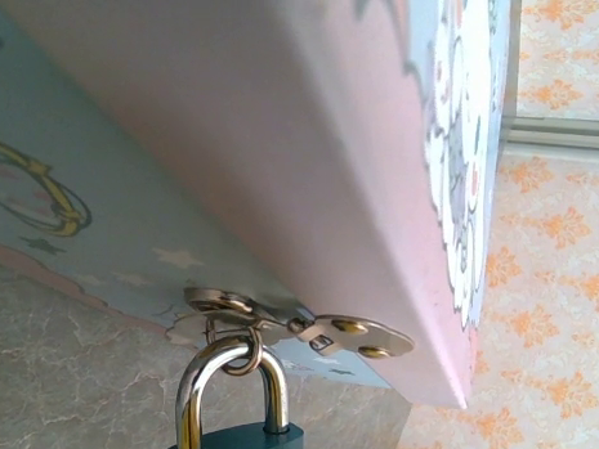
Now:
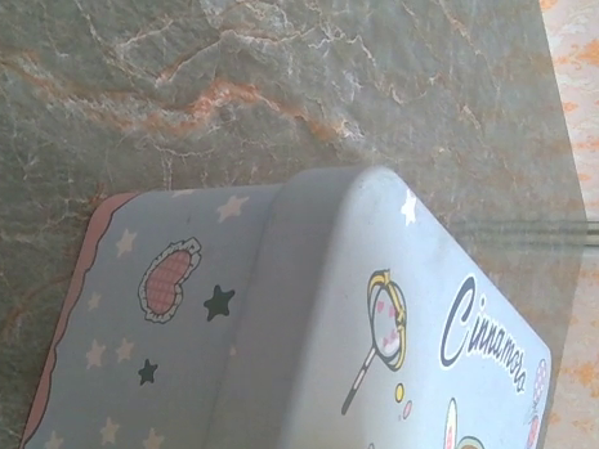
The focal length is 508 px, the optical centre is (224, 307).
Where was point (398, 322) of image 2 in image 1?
moved
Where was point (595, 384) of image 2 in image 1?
[495, 274]
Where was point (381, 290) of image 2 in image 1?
moved
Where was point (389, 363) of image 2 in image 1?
moved
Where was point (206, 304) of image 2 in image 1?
out of view
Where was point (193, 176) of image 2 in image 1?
out of view
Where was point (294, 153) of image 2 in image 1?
out of view
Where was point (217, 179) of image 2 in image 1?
out of view
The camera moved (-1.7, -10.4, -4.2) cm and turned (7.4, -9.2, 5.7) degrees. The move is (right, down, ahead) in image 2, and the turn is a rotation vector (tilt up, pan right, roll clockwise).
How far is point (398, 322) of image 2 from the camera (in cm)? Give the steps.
Same point in image 1: it moved, so can't triangulate
Depth by eye ≈ 9.4 cm
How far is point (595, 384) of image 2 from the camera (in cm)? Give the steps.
Same point in image 1: (495, 274)
Lens distortion: small
Corrected for the turn = (495, 274) rotated by (-7.4, 9.2, -5.7) degrees = (607, 306)
Shift in y = 306 - 384 = -78 px
Pixels from centre = 306 - 307 = -1 px
Depth = (focal length × move down - pixels from centre × move ahead) / shift = (508 × (-10.4) - (-1) × (-4.2)) / (-78) = (-5283.2 - 4.2) / (-78) = -5287.4 / (-78) = 67.8 cm
